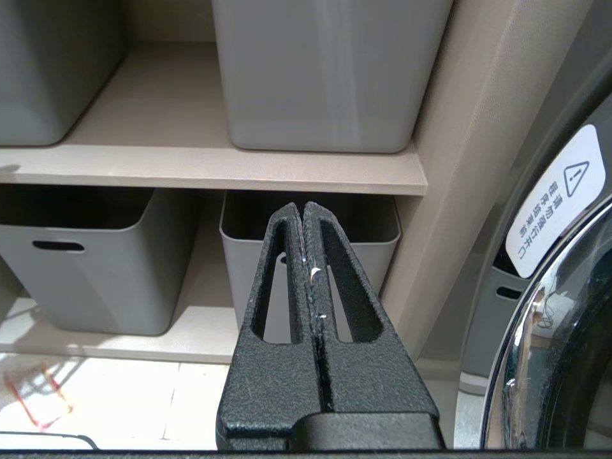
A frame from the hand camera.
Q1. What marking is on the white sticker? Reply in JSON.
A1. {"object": "white sticker", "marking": "a triangular warning symbol with a line of characters"}

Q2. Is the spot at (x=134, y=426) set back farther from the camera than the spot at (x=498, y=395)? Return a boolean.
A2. True

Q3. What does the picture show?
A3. A black gripper points toward shelves holding grey bins, with a shiny round appliance door at the right.

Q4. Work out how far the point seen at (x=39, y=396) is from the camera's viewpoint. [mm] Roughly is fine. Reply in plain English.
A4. In camera coordinates, the point seen at (x=39, y=396) has a depth of 685mm.

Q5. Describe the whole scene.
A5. Grey bins sit on two levels of a pale shelving unit, above a light floor. A closed black gripper reaches in from the bottom of the view. On the right is part of an appliance with a chrome-rimmed round door and a white warning sticker.

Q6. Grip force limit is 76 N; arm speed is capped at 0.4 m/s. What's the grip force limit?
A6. 76 N

